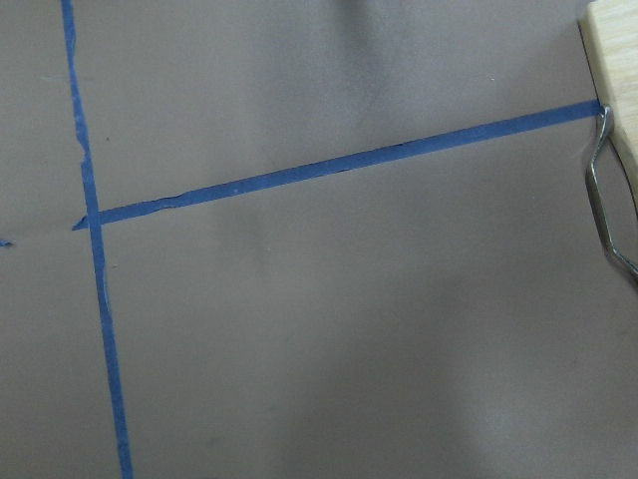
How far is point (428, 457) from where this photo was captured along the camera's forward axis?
0.293 metres

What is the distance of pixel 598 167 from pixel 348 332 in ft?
0.616

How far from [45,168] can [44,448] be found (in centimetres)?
21.3

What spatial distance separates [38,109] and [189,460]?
290 mm

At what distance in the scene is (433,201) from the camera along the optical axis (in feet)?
0.989

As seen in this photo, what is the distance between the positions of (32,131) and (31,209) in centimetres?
6.1

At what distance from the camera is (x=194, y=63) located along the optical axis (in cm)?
33.8

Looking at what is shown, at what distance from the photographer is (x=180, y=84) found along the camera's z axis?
0.339m

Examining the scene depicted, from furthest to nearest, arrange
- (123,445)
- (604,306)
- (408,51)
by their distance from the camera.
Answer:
(123,445), (408,51), (604,306)

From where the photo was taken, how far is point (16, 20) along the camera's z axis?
1.211 feet

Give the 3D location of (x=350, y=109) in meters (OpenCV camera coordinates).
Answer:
(0.021, -0.088, 0.315)

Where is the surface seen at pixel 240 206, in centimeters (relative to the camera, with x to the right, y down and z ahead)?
(-5.6, -2.3, 32.6)

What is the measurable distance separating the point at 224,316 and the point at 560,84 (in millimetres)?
269

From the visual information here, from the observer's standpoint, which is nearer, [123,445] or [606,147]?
[606,147]

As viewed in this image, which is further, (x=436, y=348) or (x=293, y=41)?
(x=293, y=41)

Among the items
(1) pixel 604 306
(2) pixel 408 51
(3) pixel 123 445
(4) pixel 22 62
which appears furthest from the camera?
(4) pixel 22 62

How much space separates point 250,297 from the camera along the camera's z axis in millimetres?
321

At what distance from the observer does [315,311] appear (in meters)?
0.312

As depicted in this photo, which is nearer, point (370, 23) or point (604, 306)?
point (604, 306)

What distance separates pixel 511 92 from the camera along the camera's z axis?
0.970 feet

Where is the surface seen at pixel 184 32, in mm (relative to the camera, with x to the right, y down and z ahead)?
(-100, -152, 341)

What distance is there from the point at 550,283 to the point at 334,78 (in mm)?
195

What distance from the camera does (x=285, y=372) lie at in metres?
0.314
